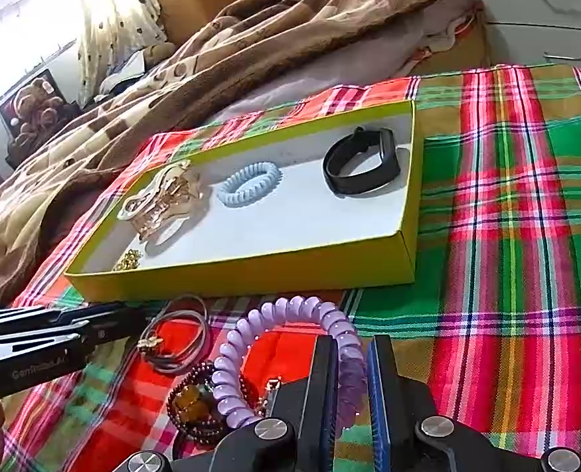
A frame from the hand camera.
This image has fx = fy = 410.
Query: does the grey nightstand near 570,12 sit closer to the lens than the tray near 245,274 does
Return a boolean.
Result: False
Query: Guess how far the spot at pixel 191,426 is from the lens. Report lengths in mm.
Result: I'd estimate 178 mm.
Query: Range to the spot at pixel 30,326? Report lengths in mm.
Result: Looks like 235 mm.
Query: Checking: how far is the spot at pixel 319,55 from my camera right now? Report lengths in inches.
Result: Somewhere near 26.1 in.
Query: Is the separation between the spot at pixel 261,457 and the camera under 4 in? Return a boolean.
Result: True
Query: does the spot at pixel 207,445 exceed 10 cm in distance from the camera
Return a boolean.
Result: True
